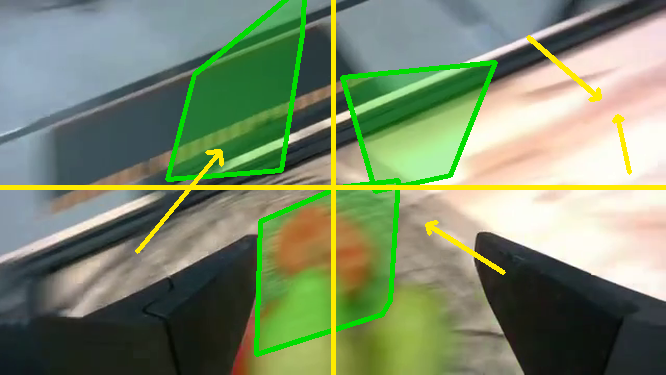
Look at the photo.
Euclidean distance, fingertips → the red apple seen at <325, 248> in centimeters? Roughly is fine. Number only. 14
